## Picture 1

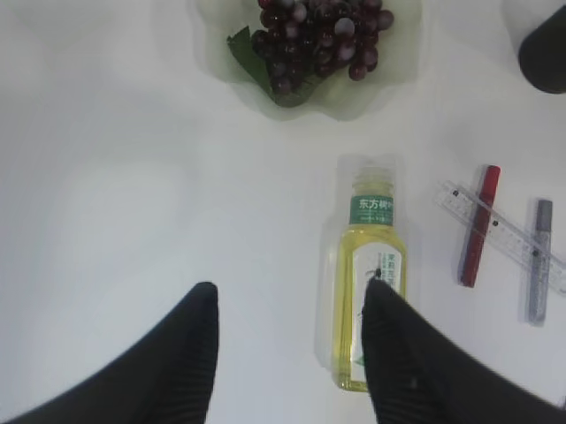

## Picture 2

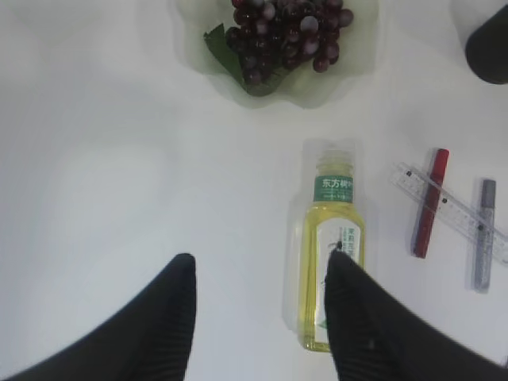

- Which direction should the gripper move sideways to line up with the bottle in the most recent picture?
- right
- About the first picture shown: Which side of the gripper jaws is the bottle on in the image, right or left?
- right
